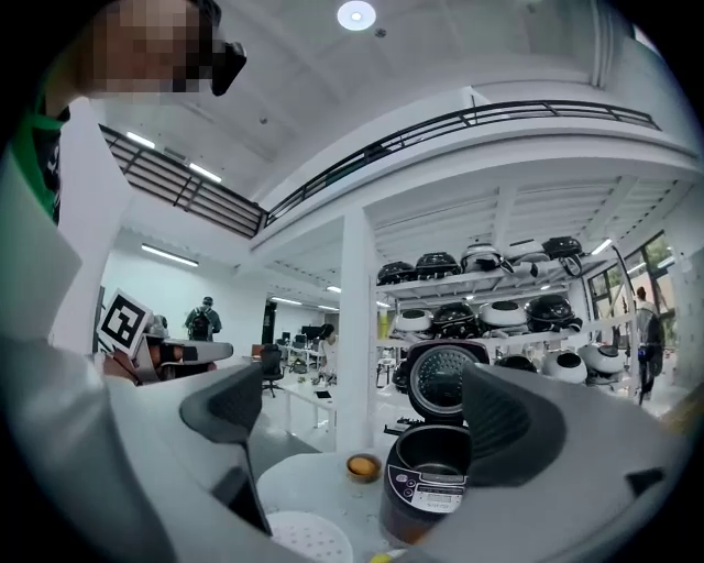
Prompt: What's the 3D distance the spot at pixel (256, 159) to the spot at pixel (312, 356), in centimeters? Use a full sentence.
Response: In the real scene, the spot at pixel (256, 159) and the spot at pixel (312, 356) are separated by 699 cm, point to point.

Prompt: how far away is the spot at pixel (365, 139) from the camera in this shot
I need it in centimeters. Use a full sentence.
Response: The z-distance from the camera to the spot at pixel (365, 139) is 283 cm.

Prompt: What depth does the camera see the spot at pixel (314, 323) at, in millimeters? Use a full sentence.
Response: Along the camera's viewing axis, the spot at pixel (314, 323) is 7096 mm out.

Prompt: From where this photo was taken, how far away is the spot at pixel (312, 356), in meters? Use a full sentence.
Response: In camera coordinates, the spot at pixel (312, 356) has a depth of 6.09 m.

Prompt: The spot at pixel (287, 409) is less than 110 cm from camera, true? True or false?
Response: false

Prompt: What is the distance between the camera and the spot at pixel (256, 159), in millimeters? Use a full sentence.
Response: The camera is separated from the spot at pixel (256, 159) by 3730 mm.

